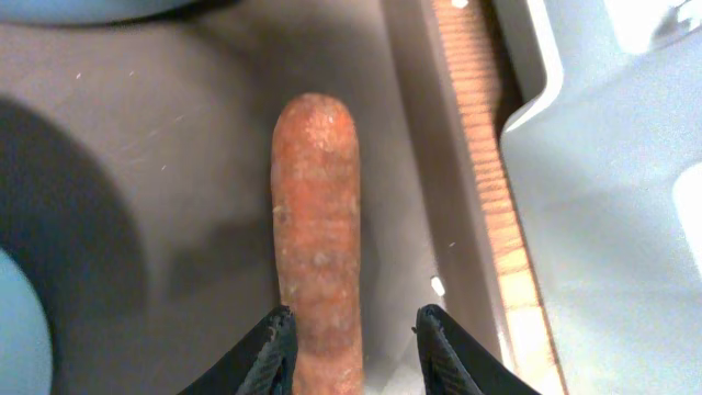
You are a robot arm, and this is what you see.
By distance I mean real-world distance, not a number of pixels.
The distance from the point at (216, 34) to the point at (143, 214) is 2.6 in.
From where the picture was taken, the point at (143, 214) is about 4.3 in away.
A straight line from the point at (260, 156) to the point at (221, 26) would be 2.0 in long.
Of the point at (501, 52) and the point at (535, 110), the lower depth value goes to the point at (535, 110).
From the lens, the point at (46, 303) is about 3.9 in away.
In camera coordinates, the point at (216, 34) has a depth of 4.9 in.
Measured from the camera, the point at (260, 156) is 4.8 in away.
